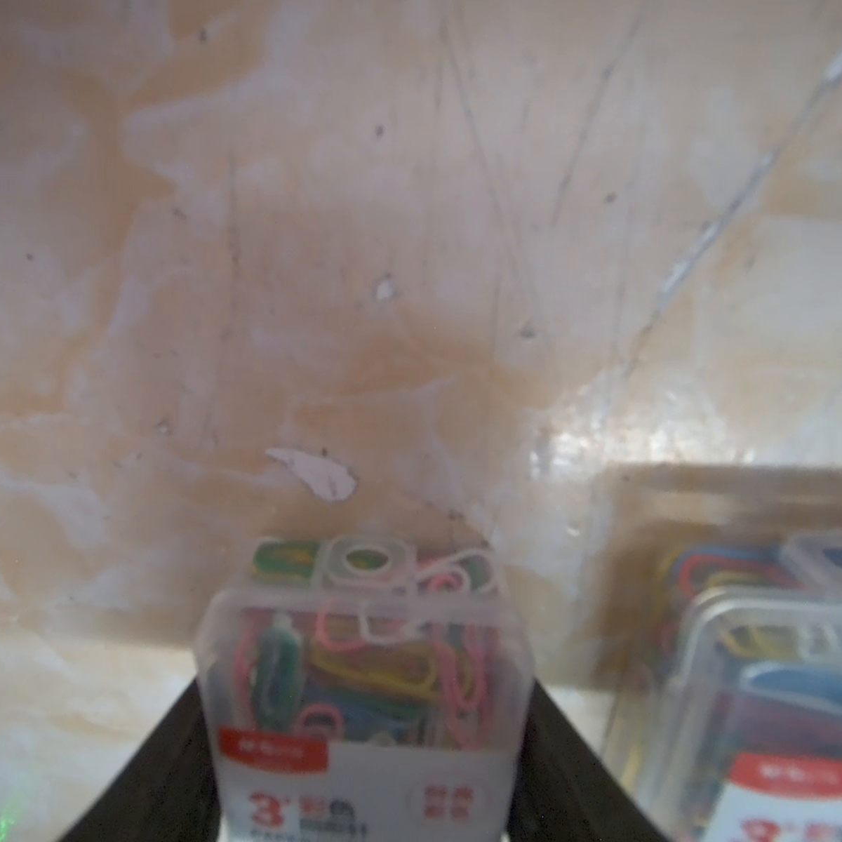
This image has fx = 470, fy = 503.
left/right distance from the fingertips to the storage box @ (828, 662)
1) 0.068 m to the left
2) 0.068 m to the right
2
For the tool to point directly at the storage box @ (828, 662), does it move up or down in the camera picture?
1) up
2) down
1
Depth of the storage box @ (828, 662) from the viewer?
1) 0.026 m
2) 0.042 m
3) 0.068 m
3
